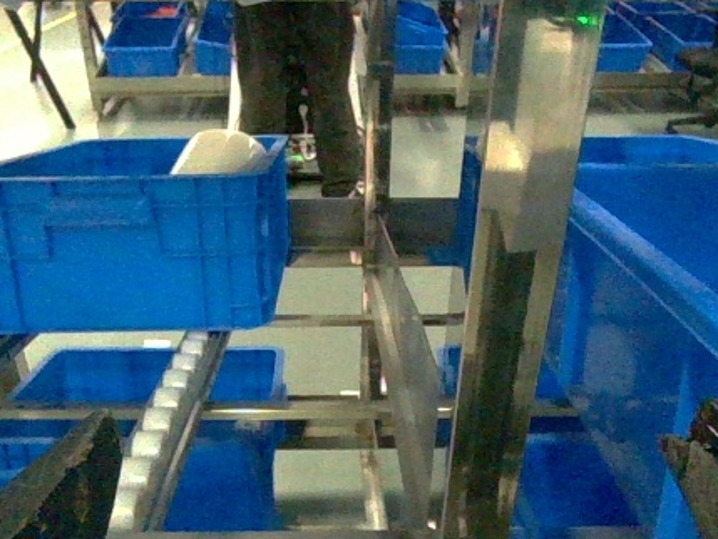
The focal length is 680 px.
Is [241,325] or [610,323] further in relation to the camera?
[241,325]

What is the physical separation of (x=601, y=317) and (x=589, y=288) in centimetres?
2.8

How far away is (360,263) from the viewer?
1.03 meters

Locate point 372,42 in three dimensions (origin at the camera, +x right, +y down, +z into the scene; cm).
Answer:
(1.9, -32.9, 98.6)

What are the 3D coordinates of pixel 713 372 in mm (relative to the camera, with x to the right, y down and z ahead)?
(162, 47, 310)

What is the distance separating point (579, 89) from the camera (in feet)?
0.84

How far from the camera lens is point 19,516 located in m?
0.07

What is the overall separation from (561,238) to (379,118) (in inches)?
30.94

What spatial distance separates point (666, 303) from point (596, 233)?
0.12 meters

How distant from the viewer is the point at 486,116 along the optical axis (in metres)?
0.26

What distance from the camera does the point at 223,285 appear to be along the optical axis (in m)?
0.68

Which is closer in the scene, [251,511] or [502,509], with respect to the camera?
[502,509]

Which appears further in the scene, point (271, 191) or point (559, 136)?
point (271, 191)

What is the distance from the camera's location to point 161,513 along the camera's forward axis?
0.48 meters

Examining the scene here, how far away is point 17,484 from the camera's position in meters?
0.08

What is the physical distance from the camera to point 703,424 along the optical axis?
99mm

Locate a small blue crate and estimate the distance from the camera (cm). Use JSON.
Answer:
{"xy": [112, 233], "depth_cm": 65.3}

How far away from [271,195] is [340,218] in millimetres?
332
